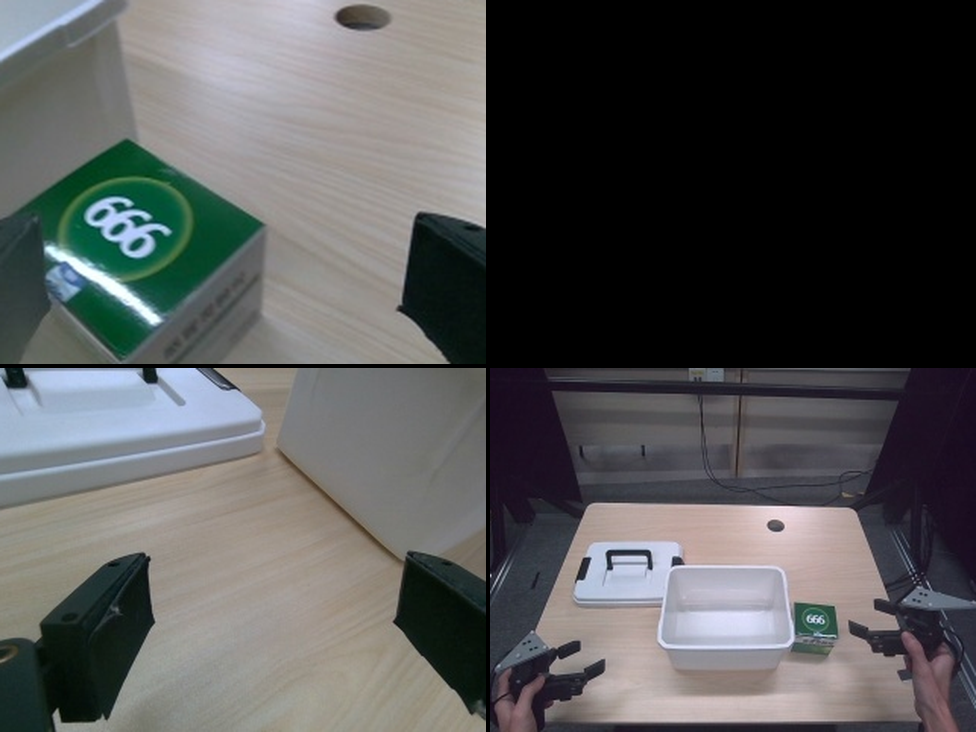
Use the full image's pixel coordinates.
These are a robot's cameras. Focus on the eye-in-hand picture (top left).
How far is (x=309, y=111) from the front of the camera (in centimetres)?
34.1

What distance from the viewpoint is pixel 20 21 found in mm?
287

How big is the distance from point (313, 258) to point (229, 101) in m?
0.150

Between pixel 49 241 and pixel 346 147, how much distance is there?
0.208m

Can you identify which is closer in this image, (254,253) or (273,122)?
(254,253)

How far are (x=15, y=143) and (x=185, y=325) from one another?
0.374 ft

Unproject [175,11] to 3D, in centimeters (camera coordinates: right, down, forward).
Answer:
(-6.8, -16.9, 45.4)

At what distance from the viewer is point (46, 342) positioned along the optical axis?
0.218m

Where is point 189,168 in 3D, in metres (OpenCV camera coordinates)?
(-0.036, -0.009, 0.303)

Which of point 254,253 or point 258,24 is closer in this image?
point 254,253

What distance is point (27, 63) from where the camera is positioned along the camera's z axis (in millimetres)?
184

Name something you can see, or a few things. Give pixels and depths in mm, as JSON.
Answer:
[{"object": "box", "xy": [147, 260], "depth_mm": 166}]

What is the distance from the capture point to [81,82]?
0.718 ft

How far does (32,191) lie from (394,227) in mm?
199

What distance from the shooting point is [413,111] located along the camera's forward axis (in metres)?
0.337

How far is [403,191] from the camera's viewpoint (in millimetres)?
287

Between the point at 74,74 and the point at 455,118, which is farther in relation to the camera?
the point at 455,118

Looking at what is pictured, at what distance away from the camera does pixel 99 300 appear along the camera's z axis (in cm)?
15.4
